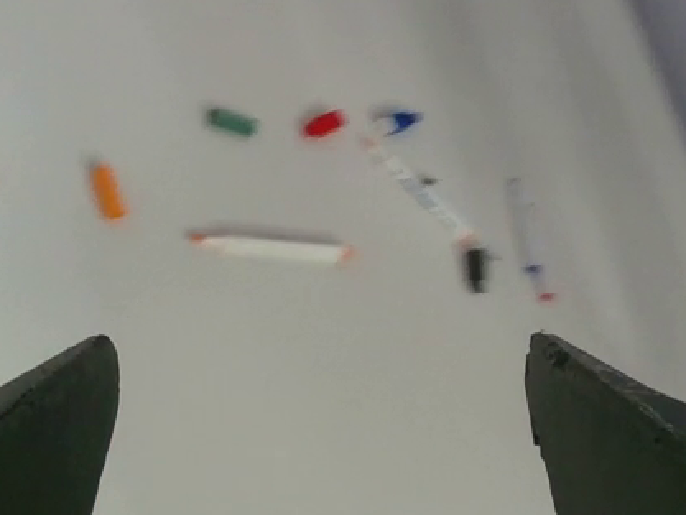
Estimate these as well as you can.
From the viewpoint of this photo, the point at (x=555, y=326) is 583 mm away.
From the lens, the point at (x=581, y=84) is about 738 mm away.
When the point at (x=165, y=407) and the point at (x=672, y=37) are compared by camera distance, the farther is the point at (x=672, y=37).
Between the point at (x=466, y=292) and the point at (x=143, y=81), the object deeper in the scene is the point at (x=466, y=292).
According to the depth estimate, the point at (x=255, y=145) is 476 mm from the camera.
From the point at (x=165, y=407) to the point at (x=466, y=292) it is 252 mm.
